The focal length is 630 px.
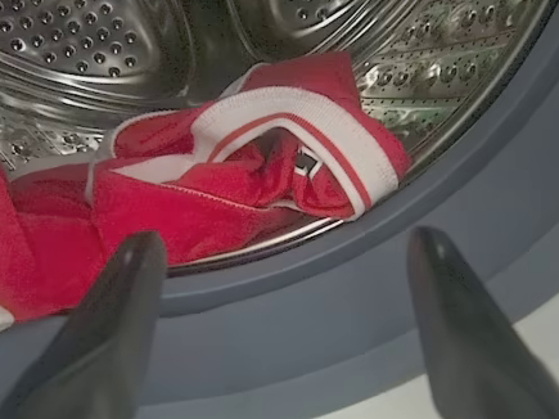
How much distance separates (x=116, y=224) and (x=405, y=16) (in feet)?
1.06

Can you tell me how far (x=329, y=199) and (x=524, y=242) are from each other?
0.08 m

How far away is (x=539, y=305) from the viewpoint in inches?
8.58

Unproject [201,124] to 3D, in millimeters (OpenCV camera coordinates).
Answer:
(-35, -38, 281)

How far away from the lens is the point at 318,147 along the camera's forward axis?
25.5 centimetres

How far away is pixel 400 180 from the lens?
251 mm

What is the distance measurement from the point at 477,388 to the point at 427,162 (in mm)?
179

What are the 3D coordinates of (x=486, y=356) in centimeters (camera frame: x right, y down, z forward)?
(2.5, 1.8, 7.7)

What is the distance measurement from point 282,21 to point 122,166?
28.0 cm

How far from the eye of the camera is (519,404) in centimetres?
7.0

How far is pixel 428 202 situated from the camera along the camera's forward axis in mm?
241

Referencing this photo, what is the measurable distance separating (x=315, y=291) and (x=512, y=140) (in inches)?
3.61

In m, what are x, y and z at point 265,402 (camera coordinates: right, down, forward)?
(-0.005, 0.070, 0.227)

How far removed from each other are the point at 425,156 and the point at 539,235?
0.06m

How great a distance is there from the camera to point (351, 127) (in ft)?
0.83

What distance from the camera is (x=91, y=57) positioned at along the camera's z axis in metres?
0.51

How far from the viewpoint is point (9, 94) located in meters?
0.51

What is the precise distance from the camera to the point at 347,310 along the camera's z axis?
0.767 feet
